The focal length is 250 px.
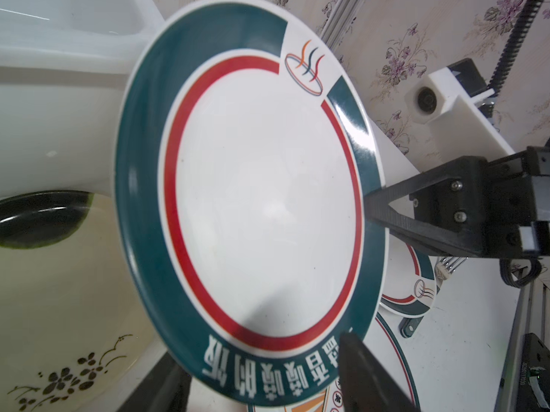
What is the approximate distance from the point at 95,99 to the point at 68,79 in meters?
0.020

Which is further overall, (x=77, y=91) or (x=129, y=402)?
(x=77, y=91)

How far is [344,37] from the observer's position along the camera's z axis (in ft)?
2.401

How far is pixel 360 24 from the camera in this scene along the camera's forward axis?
69.4cm

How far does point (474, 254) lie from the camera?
0.174 metres

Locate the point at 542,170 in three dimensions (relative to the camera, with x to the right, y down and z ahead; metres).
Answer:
(0.164, -0.021, 0.159)

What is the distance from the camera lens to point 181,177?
0.088 metres

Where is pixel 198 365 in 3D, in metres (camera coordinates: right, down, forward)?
(-0.024, 0.047, 0.079)

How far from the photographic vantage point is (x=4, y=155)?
164 millimetres

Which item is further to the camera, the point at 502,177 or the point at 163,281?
the point at 502,177

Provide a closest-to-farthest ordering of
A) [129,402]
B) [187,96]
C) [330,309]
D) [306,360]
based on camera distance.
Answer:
[129,402], [187,96], [306,360], [330,309]

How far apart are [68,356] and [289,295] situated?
6.33 inches

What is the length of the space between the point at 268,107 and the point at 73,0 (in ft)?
1.133

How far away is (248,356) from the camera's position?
0.311ft

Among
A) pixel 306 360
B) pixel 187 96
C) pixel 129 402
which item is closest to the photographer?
pixel 129 402

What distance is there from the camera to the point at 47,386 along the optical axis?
0.152m

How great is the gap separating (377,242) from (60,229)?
9.79 inches

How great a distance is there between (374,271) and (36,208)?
0.849 ft

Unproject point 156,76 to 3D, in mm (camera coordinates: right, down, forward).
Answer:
(-38, -39, 79)

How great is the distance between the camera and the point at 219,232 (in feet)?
0.319

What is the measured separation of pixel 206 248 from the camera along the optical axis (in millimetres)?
91

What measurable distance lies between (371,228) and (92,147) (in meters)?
0.224
